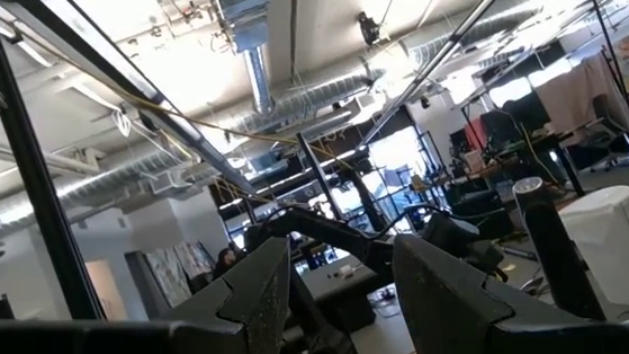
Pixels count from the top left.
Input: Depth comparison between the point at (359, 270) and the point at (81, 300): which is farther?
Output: point at (359, 270)
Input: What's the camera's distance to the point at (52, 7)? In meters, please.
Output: 1.36
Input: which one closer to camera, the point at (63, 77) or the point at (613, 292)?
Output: point at (613, 292)
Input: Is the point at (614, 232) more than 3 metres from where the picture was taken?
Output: No.
